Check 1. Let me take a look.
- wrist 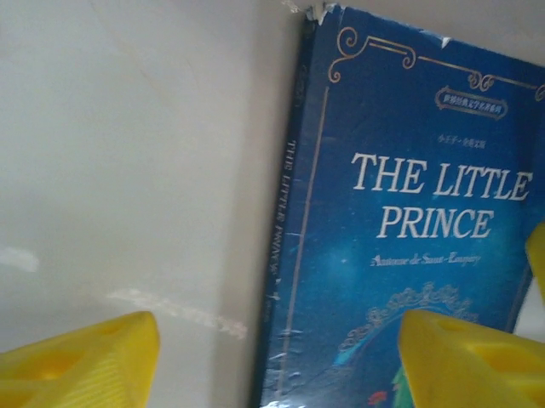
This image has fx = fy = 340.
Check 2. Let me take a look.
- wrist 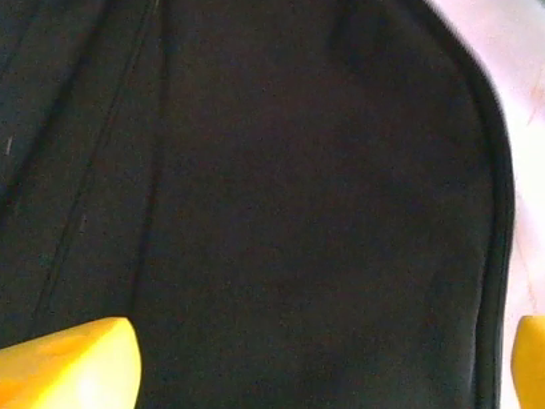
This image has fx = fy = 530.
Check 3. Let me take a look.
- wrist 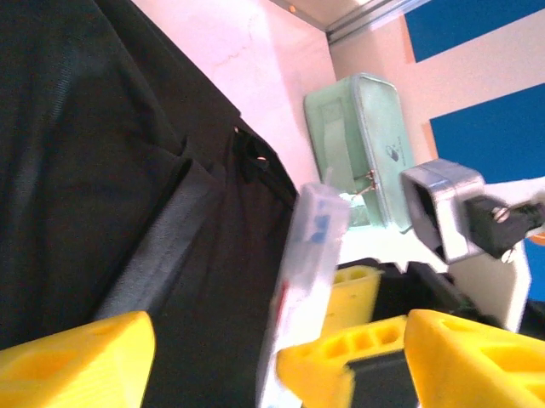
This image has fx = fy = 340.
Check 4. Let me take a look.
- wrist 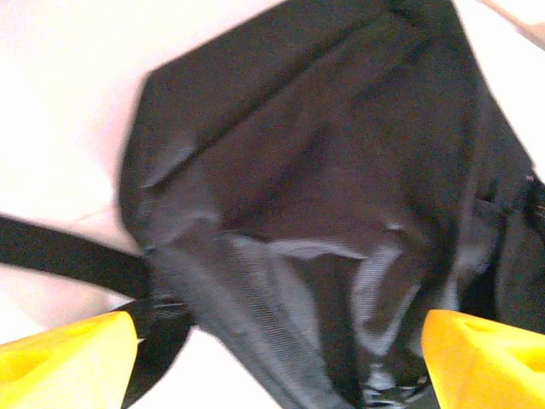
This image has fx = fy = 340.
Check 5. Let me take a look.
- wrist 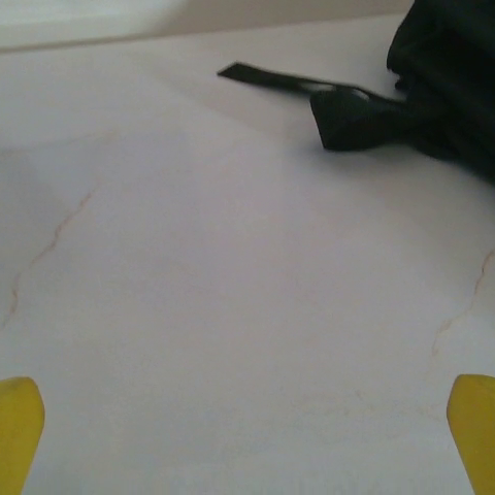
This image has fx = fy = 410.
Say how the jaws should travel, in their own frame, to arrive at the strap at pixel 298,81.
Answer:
right 1.7 inches / up 2.1 inches / forward 10.0 inches
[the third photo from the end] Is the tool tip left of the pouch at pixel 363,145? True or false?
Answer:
true
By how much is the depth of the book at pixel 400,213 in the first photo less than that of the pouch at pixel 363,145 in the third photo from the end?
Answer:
13.2 inches
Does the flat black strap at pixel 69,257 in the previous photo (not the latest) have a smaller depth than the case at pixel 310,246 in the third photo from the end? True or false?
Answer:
false
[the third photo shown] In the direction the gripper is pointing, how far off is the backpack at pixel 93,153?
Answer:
approximately 4.5 inches
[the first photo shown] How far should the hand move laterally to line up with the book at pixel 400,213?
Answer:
right 1.9 inches
